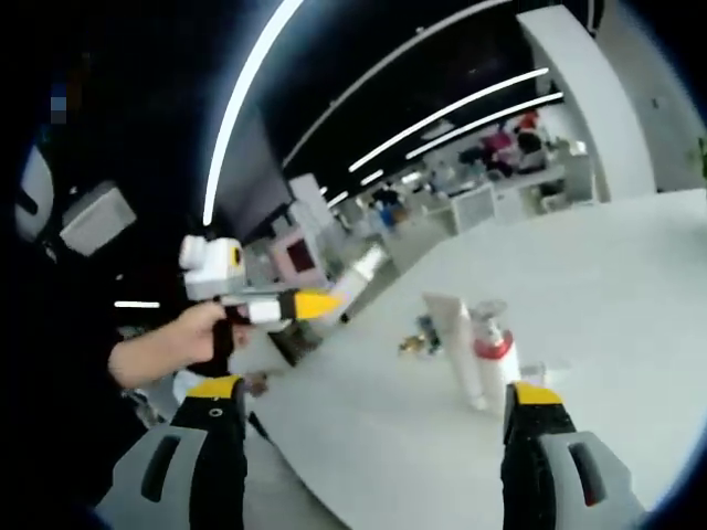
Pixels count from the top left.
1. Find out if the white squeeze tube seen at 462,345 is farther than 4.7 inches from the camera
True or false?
true
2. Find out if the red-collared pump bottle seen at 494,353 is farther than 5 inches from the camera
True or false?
true
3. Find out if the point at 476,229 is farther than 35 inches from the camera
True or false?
true
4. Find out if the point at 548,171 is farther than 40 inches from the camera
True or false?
true
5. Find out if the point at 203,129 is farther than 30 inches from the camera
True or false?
true
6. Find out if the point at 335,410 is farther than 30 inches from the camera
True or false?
false
